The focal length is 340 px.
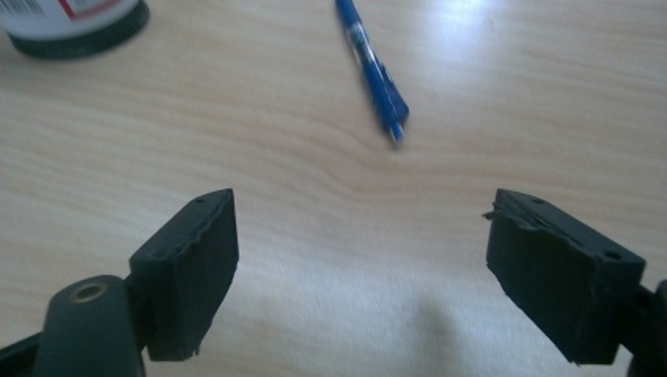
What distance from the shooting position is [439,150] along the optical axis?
16.7cm

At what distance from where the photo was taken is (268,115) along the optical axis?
0.179 metres

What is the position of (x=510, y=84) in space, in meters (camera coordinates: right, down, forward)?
(0.102, -0.060, 0.195)

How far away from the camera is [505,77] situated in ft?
0.649

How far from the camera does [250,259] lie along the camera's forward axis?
0.135m

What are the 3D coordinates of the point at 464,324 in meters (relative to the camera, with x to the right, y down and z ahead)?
(0.048, 0.049, 0.123)

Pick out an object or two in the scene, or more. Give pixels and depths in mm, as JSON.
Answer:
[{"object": "cup", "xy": [74, 24], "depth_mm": 195}, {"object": "pen", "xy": [373, 71], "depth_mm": 188}]

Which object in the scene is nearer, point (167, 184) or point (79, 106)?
point (167, 184)

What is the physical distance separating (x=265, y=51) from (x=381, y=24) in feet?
0.264

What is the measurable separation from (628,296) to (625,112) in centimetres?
17.0

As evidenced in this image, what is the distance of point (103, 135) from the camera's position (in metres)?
0.170

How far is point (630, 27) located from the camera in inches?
8.97

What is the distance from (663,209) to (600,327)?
0.417ft

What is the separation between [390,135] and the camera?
0.172 metres

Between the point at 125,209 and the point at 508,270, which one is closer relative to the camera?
the point at 508,270

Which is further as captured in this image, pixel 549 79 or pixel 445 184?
pixel 549 79

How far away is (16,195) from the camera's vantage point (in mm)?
149

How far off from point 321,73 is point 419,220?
4.20 inches
